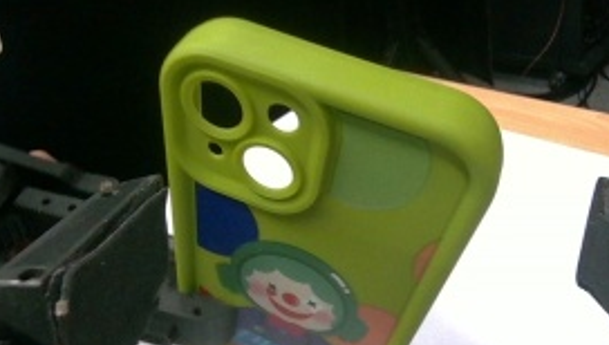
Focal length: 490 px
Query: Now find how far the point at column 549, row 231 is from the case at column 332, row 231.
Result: about 11.7 in
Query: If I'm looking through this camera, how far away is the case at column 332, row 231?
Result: about 5.0 in
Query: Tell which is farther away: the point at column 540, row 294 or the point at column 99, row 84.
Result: the point at column 99, row 84
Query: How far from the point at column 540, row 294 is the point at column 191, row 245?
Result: about 10.4 in
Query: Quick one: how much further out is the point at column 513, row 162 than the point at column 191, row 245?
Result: about 11.3 in
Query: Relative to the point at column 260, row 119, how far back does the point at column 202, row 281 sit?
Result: about 2.1 in
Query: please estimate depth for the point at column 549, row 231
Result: about 14.3 in
